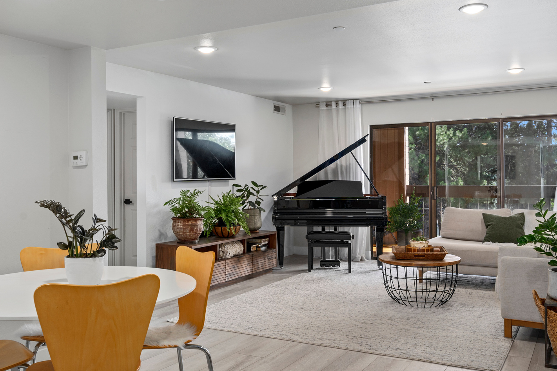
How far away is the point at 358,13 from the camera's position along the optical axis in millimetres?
3573

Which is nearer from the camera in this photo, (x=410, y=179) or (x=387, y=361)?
(x=387, y=361)

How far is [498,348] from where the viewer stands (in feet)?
12.1

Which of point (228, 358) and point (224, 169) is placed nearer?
point (228, 358)

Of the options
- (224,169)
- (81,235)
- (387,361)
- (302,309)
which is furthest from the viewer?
(224,169)

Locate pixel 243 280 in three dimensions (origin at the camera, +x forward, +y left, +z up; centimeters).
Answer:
(621, 42, -114)

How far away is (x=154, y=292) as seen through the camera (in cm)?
195

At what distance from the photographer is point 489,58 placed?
5055 millimetres

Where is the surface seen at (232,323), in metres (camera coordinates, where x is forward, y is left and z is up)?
(4.37, 0.39, -1.16)

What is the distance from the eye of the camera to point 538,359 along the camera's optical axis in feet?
11.4

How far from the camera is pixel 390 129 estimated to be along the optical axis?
7714 millimetres

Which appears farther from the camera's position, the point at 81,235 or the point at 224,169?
the point at 224,169

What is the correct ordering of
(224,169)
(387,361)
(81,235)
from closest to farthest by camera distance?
1. (81,235)
2. (387,361)
3. (224,169)

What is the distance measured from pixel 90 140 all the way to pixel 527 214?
197 inches

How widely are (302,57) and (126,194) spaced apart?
2760 millimetres

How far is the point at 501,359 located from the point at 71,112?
3.45 metres

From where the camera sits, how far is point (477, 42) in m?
4.40

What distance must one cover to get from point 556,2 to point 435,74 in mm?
2451

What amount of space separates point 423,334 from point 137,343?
2.69m

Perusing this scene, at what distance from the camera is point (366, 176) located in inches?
294

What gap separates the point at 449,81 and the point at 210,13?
4.13 metres

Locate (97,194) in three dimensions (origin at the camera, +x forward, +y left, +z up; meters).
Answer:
(3.74, 1.31, -0.06)

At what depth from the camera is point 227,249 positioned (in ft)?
19.7
